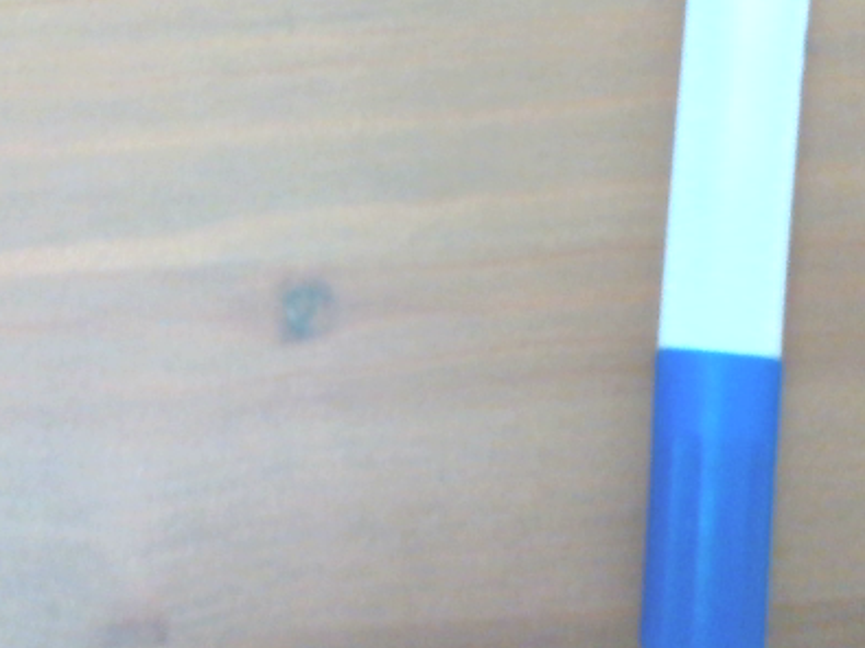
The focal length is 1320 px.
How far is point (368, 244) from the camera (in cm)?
17.6
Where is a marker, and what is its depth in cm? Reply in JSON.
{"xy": [747, 77], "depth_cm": 16.6}
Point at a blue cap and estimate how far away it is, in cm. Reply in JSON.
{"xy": [710, 515], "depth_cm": 16.0}
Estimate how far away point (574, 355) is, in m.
0.175
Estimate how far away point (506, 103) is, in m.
0.179
